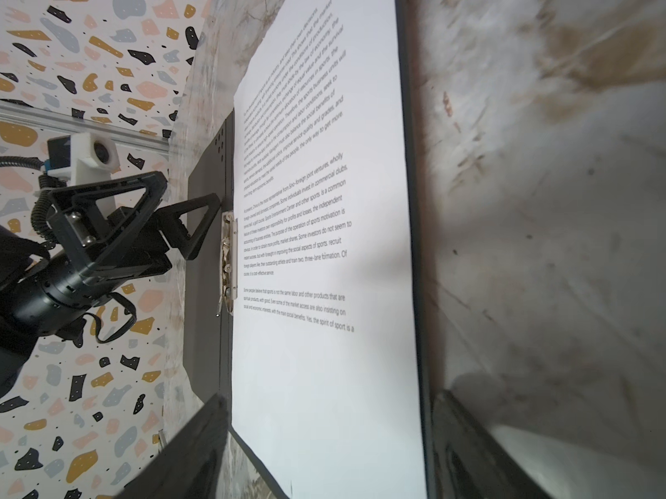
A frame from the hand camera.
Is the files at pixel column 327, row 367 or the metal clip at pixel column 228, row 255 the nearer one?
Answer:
the files
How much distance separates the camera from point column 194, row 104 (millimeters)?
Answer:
489 millimeters
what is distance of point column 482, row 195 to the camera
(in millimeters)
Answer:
87 millimeters
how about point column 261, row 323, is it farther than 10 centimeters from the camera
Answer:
yep
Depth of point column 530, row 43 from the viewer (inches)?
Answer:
3 inches
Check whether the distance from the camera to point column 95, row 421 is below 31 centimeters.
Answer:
nope
